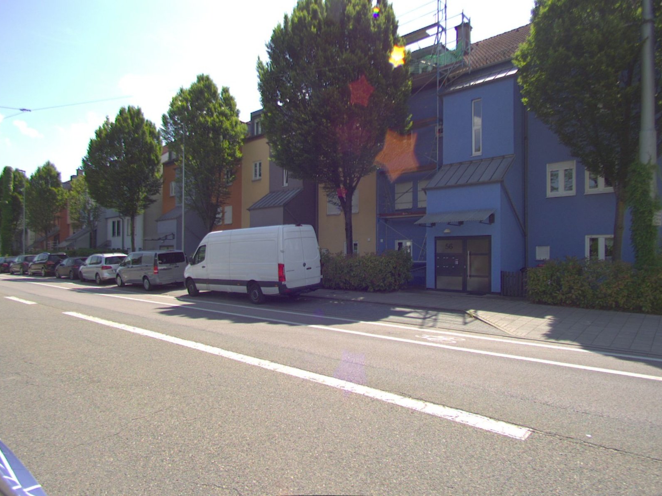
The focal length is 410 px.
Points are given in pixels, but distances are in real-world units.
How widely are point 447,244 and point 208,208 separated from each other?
15.4m

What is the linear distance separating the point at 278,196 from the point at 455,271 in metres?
11.8

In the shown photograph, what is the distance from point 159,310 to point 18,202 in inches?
1991

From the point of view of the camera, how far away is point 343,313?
1210 centimetres

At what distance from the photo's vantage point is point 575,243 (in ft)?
49.6

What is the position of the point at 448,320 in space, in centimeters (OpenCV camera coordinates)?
(302, 181, 1065)

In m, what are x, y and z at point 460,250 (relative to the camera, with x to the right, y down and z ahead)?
(5.59, 0.09, 17.91)

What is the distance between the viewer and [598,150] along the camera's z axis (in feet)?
40.7

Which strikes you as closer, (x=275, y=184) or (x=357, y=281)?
(x=357, y=281)

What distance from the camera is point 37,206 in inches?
1710

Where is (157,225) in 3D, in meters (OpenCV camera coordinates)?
(-13.02, -1.66, 30.86)

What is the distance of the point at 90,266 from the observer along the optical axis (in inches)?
955

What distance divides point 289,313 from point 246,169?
1772cm

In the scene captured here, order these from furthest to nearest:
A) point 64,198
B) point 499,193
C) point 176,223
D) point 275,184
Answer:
point 64,198, point 176,223, point 275,184, point 499,193

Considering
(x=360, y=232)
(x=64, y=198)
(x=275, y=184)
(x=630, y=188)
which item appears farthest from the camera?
(x=64, y=198)

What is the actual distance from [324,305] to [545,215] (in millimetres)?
9116

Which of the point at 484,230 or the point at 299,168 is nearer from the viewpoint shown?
the point at 484,230

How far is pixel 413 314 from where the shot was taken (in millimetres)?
11500

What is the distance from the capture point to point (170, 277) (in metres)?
19.9

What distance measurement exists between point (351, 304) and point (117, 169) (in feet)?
81.8

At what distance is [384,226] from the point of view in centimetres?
2056

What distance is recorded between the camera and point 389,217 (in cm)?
1932

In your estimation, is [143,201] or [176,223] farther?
[143,201]
